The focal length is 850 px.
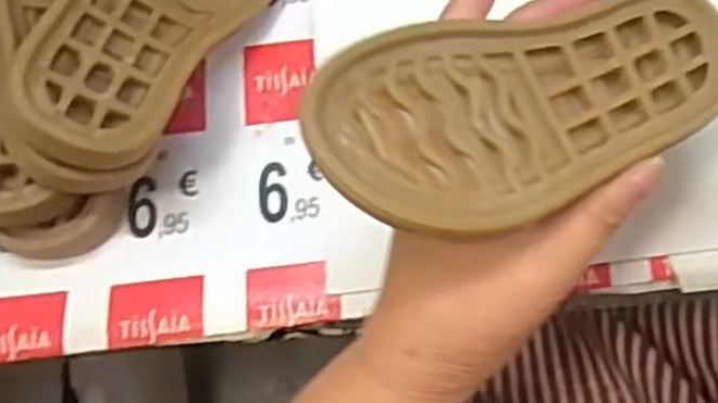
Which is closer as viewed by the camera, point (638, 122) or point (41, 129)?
point (638, 122)

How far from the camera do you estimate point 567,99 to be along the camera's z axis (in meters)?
0.281

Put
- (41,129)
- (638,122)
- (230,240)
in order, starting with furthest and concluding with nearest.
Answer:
(230,240)
(41,129)
(638,122)

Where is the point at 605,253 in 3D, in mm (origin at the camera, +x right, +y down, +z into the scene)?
(103, 22, 344)

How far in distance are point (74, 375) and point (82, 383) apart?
0.050ft

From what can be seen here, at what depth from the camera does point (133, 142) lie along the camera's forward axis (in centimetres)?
34.9

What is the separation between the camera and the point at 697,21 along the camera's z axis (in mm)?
288

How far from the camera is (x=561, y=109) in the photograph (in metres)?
0.280

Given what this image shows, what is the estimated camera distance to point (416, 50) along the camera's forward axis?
0.879 ft

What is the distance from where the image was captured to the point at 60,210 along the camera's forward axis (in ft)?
1.245

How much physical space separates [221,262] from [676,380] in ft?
0.904

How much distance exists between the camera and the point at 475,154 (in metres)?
0.265

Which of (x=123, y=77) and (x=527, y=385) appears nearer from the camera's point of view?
(x=123, y=77)

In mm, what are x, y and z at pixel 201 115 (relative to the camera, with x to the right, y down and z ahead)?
(-67, -39, 398)

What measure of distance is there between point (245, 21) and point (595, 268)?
190 mm

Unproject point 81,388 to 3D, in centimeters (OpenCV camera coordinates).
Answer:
(-28.8, 19.9, 99.6)

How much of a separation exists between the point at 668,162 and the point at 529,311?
0.405ft

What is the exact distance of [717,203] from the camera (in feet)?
1.127

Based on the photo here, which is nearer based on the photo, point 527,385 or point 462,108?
point 462,108

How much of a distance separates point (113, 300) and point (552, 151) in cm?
20.2

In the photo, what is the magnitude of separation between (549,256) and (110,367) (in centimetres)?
80.4

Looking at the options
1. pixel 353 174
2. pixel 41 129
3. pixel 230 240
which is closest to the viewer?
pixel 353 174

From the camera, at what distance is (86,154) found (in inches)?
13.36
